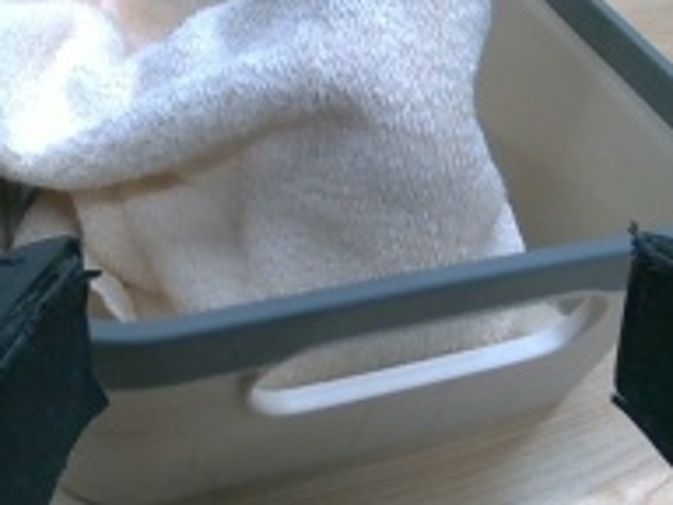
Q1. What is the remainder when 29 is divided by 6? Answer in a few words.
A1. The remainder is 5

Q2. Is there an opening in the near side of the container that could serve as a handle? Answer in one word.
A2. Yes

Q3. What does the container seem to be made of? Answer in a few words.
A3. Hard plastic

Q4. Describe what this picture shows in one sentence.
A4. A pale, fluffy cloth lies in a light-coloured tub with a grey rim on a wooden-looking surface, with dark gripper fingers at the left and right edges.

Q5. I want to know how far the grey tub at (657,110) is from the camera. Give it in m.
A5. ~0.224 m

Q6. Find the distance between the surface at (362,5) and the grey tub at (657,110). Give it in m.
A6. ~0.112 m

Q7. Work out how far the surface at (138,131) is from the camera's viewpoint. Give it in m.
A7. ~0.173 m

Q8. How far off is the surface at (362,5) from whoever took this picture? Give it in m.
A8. ~0.152 m

